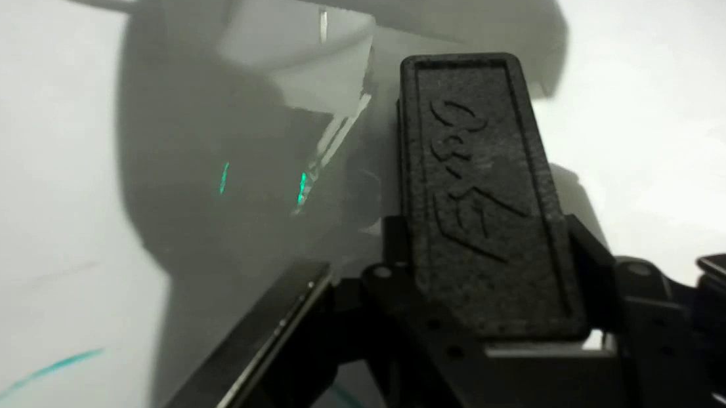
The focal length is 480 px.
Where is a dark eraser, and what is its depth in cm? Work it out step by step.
Position in the image: (478, 143)
Edges: (408, 220), (554, 183)
Span in the image = √((554 − 408)² + (220 − 183)²) = 151 px
Real span ≈ 4.9 cm
Depth = focal length × real span ÷ span in the image = 480 × 4.9 ÷ 151 = 15.6 cm
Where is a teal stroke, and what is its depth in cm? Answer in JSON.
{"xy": [62, 364], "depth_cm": 14.6}
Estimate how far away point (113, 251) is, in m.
0.164
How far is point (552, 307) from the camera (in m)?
0.134
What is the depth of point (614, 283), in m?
0.119
